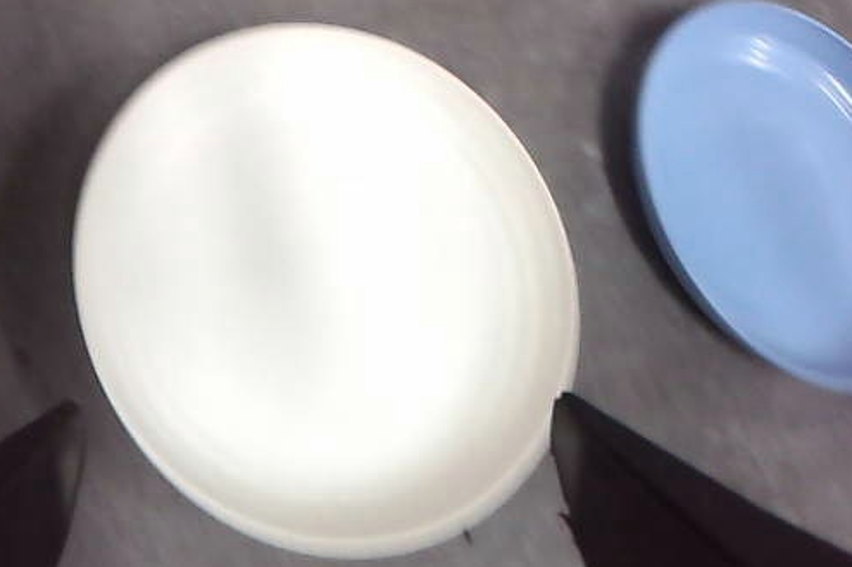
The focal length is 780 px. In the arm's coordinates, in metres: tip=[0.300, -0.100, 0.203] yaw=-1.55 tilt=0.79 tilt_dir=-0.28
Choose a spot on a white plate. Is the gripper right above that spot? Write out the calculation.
White plate: at (326, 285)
Spot straight below the gripper: (194, 492)
Offset right in the picture ≈ 0.053 m
Offset up in the picture ≈ 0.083 m
Picture right, in the arm's axes = (cos(yaw), sin(yaw)) = (cos(-1.55), sin(-1.55)) = (0.021, -1.000)
Picture up, in the arm's axes = (-sin(yaw), cos(yaw)) = (1.000, 0.021)
Move = offset right * picture right + offset up * picture up = 0.053 * (0.021, -1.000) + 0.083 * (1.000, 0.021) = (0.084, -0.051) m
New position = tip + move = (0.300, -0.100) + (0.084, -0.051) = (0.384, -0.151) m
Distance to move = sqrt(0.084^2 + (-0.051)^2) = 0.098 m
Lined up (within 0.02 m)? 0.098 >= 0.02, so no
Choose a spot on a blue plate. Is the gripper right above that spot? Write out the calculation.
Blue plate: at (766, 186)
Spot straight below the gripper: (194, 492)
Offset right in the picture ≈ 0.291 m
Offset up in the picture ≈ 0.157 m
Picture right, in the arm's axes = (cos(yaw), sin(yaw)) = (cos(-1.55), sin(-1.55)) = (0.021, -1.000)
Picture up, in the arm's axes = (-sin(yaw), cos(yaw)) = (1.000, 0.021)
Move = offset right * picture right + offset up * picture up = 0.291 * (0.021, -1.000) + 0.157 * (1.000, 0.021) = (0.163, -0.288) m
New position = tip + move = (0.300, -0.100) + (0.163, -0.288) = (0.463, -0.388) m
Distance to move = sqrt(0.163^2 + (-0.288)^2) = 0.331 m
Lined up (within 0.02 m)? 0.331 >= 0.02, so no
